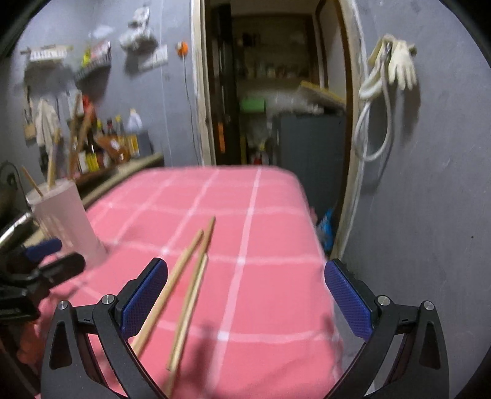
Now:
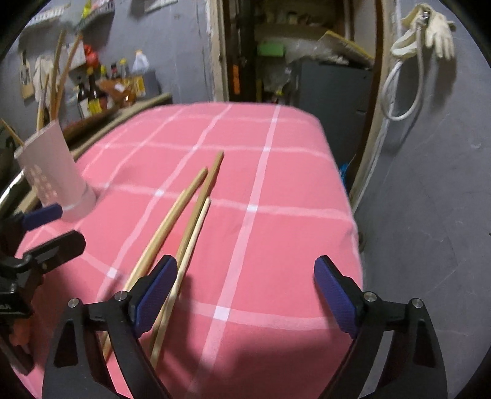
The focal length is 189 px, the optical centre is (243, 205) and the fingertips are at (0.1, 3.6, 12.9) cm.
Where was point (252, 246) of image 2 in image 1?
[243, 289]
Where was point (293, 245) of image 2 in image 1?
[276, 286]
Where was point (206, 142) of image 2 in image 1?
[200, 207]
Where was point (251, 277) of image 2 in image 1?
[243, 313]
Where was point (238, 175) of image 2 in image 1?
[228, 235]
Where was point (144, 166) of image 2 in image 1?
[148, 226]
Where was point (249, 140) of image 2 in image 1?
[235, 203]
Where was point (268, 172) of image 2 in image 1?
[253, 230]
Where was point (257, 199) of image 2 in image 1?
[245, 252]
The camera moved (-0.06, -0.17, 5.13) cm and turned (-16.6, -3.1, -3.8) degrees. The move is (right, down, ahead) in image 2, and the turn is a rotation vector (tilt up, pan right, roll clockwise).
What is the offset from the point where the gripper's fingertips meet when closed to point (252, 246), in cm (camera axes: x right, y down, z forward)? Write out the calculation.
Match in image 1: (243, 289)
Lens distortion: too large to triangulate
Estimated depth: about 15.0 cm
Right of the camera = (x - centre x) * depth / focal length = (252 - 243) * 15.0 / 189 = 0.7 cm
Down from the camera = (y - centre y) * depth / focal length = (246 - 205) * 15.0 / 189 = 3.3 cm
From the fingertips = (right, down, depth) - fingertips = (0.7, 3.3, 15.0) - (0.1, 3.6, 12.9) = (0.6, -0.3, 2.1) cm
Between the fingers? no
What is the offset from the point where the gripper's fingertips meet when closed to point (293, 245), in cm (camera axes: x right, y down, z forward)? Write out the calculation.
Match in image 1: (276, 286)
Lens distortion: too large to triangulate
Estimated depth: about 14.8 cm
Right of the camera: about 4.1 cm
Down from the camera: about 3.3 cm
From the fingertips = (right, down, depth) - fingertips = (4.1, 3.3, 14.8) - (0.1, 3.6, 12.9) = (4.0, -0.3, 1.9) cm
Between the fingers? no
